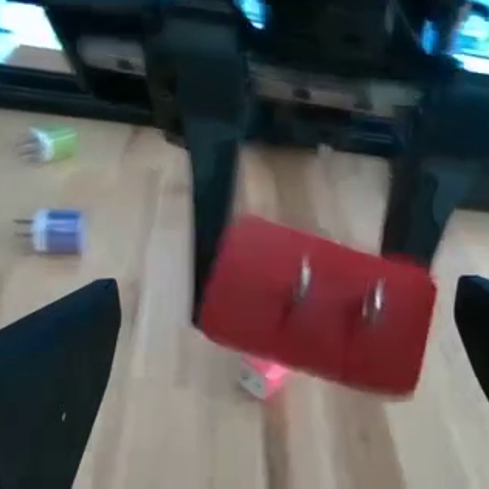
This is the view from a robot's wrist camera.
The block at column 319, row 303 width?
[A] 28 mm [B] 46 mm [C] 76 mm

[A] 28 mm

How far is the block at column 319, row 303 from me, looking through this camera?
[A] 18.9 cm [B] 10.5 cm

[B] 10.5 cm

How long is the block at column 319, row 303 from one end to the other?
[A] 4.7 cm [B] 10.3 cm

[A] 4.7 cm

